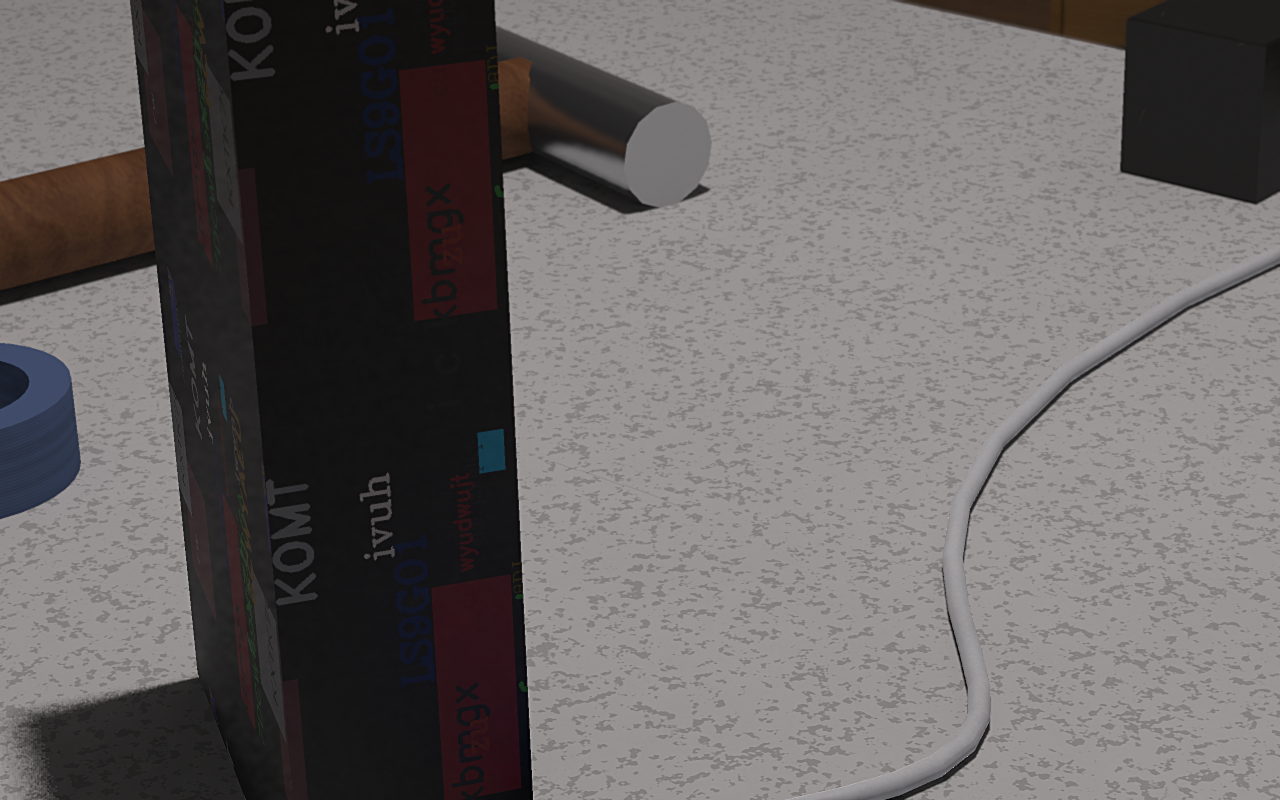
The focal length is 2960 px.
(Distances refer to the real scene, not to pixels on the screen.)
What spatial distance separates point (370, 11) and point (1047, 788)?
0.595 feet

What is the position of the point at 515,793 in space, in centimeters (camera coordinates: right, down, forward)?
(-1.9, 5.9, 44.6)

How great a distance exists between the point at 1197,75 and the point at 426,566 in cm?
35.9

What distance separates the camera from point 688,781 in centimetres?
49.2

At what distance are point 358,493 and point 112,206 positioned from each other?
0.969 ft

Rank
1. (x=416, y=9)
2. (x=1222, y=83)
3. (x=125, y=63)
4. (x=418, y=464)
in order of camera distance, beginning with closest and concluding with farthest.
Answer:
(x=416, y=9)
(x=418, y=464)
(x=1222, y=83)
(x=125, y=63)

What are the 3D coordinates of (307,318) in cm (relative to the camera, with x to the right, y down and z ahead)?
(-4.5, -1.1, 40.6)

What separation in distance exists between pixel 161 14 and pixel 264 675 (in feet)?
0.33

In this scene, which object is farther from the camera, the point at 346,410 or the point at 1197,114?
the point at 1197,114

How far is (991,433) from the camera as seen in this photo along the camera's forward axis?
60.3 cm

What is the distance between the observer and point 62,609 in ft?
1.81

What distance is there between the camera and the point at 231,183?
40.1 centimetres

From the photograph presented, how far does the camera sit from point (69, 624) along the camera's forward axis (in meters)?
0.55

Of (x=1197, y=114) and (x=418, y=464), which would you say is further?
(x=1197, y=114)

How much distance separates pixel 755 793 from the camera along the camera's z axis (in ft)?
1.60

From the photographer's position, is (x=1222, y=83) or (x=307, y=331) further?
(x=1222, y=83)

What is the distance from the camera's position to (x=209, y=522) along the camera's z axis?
479 millimetres

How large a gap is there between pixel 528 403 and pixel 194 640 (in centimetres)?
12.7

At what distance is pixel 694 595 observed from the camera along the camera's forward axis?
21.70 inches

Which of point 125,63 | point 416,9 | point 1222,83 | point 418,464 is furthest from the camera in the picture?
point 125,63

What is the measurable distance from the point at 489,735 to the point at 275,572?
0.04m

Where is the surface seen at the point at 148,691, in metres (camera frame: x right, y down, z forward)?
(-0.087, 0.052, 0.524)

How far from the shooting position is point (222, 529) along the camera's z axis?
46.5 centimetres
